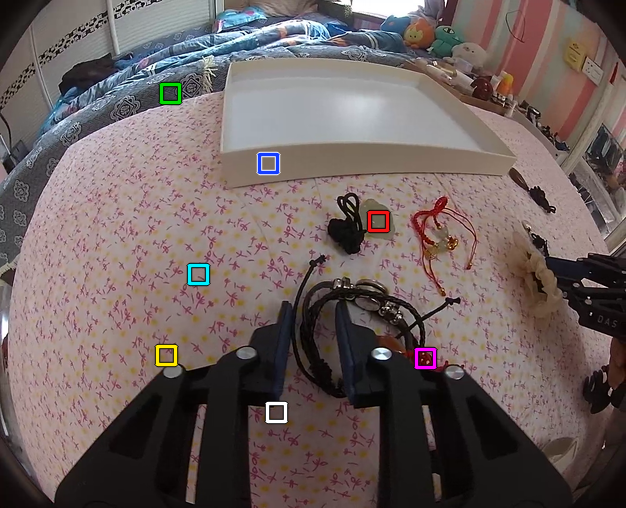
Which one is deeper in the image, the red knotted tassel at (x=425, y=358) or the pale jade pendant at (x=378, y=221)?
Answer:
The pale jade pendant
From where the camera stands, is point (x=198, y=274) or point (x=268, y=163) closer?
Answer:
Point (x=198, y=274)
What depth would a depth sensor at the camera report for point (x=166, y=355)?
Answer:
11cm
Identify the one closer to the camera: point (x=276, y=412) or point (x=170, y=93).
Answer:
Point (x=276, y=412)
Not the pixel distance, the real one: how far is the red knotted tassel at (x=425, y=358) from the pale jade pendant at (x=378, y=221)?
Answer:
9cm
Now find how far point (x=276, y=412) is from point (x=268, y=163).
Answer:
15cm
